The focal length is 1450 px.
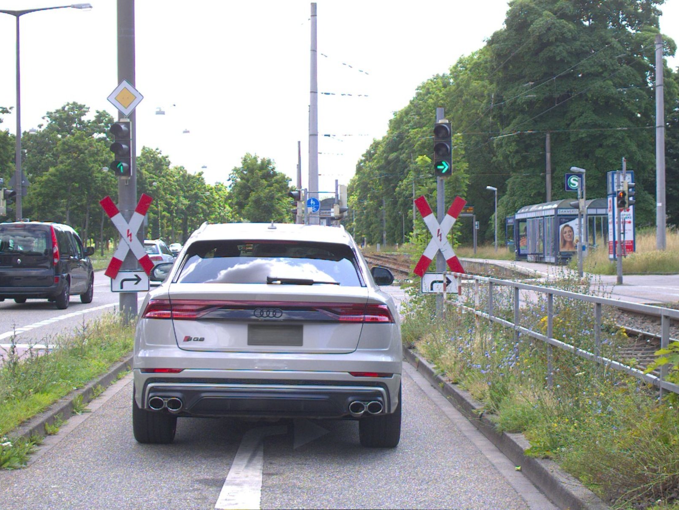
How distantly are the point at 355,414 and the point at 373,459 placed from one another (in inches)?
27.6

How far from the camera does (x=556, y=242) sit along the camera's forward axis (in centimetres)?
6889

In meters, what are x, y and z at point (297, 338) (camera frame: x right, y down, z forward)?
(-0.29, 0.57, 9.97)

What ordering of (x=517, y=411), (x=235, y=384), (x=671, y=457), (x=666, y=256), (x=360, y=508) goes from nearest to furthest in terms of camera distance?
(x=671, y=457) → (x=360, y=508) → (x=235, y=384) → (x=517, y=411) → (x=666, y=256)

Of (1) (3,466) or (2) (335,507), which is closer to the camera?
(2) (335,507)

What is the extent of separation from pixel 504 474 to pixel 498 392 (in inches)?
93.5

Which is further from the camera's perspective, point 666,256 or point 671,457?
point 666,256

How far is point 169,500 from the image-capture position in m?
8.51

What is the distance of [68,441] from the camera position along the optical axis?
11030 mm

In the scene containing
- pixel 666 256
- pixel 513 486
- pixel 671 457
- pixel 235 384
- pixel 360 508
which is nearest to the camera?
pixel 671 457

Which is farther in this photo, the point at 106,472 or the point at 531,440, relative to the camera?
the point at 531,440

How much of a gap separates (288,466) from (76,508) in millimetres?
2058

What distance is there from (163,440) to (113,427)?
1488mm

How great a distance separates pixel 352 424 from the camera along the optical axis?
10.6m

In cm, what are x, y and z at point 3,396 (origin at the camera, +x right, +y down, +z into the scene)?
(-274, 114, 1185)

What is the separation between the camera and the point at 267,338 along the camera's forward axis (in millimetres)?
9968

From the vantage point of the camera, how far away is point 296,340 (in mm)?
9892

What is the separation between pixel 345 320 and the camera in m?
9.91

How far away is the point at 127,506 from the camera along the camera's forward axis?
27.2 ft

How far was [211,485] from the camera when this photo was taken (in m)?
9.14

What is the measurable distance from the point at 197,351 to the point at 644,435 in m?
3.19

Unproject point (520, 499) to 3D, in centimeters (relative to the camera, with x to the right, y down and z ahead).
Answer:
(110, 148, 886)

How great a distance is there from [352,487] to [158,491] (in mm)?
1230
